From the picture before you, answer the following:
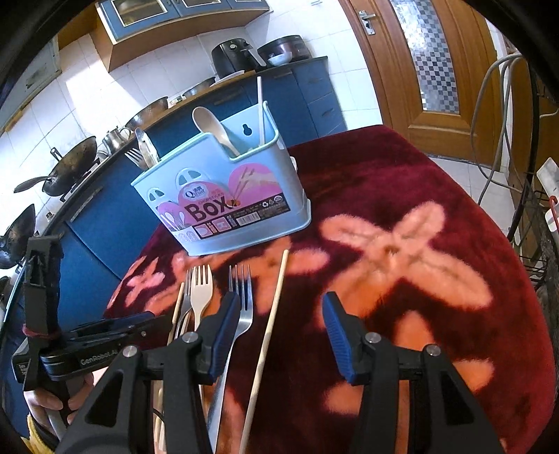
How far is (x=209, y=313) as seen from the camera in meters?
0.196

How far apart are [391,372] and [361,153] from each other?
34.8 centimetres

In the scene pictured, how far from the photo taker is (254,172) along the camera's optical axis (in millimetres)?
202

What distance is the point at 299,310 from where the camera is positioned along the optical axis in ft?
0.546

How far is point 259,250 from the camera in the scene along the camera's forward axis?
244 millimetres

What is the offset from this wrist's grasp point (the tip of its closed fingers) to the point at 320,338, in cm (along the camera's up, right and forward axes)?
(-3.2, 2.8, 1.2)

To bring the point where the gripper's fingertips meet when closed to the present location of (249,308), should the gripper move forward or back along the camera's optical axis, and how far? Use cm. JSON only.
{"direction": "forward", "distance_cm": 5.5}

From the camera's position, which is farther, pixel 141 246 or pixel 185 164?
pixel 141 246

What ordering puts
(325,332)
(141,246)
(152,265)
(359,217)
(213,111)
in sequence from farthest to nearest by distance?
(213,111) → (141,246) → (152,265) → (359,217) → (325,332)

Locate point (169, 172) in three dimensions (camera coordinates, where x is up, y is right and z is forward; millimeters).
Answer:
(76, -120, 201)

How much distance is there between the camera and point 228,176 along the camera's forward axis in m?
0.203

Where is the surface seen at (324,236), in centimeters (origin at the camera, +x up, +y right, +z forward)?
(0.6, 4.7, 22.2)

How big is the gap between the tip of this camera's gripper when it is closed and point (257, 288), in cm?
7.6

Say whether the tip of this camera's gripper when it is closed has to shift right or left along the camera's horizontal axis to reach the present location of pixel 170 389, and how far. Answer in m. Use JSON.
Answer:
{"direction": "left", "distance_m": 0.035}

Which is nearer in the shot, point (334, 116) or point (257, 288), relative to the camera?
point (257, 288)

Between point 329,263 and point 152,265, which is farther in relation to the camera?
point 152,265

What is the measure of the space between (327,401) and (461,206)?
22.7 centimetres

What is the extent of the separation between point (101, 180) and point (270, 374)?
2.319ft

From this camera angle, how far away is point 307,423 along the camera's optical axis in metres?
0.099

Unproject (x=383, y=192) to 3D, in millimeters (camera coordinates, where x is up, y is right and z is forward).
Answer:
(62, 126, 236)

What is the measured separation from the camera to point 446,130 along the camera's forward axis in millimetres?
899

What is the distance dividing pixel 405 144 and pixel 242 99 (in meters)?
0.746

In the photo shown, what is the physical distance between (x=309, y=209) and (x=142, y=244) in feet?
2.073

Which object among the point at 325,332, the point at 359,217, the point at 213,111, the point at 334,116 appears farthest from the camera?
the point at 334,116

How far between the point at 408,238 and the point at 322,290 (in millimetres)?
94

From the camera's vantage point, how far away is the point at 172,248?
34.3 cm

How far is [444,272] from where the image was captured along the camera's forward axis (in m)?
0.130
